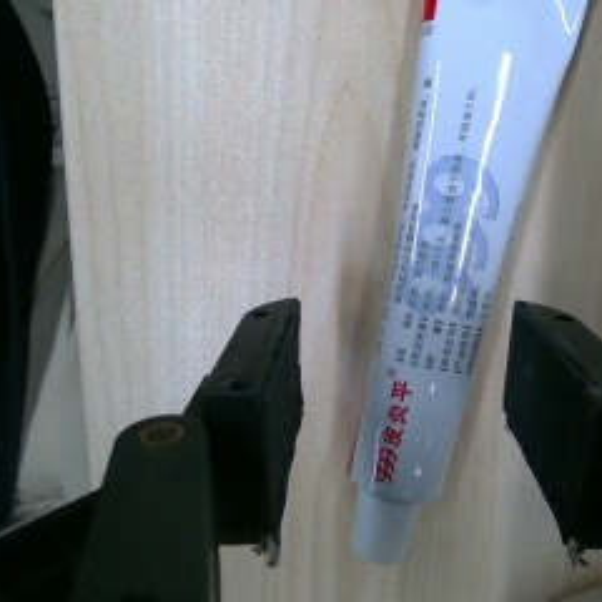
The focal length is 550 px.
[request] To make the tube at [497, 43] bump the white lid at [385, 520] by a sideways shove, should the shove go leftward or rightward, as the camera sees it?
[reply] leftward
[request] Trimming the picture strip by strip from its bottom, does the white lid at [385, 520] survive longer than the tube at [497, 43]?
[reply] no
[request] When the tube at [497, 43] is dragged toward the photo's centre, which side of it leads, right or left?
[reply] left
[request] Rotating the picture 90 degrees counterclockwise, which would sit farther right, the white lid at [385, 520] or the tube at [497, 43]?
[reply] the white lid
